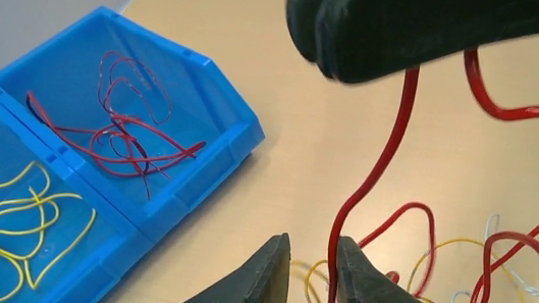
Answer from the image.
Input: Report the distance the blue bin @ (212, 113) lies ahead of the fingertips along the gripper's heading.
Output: 26.1 centimeters more.
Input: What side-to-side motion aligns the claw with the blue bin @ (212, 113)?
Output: Close to 11.7 centimeters left.
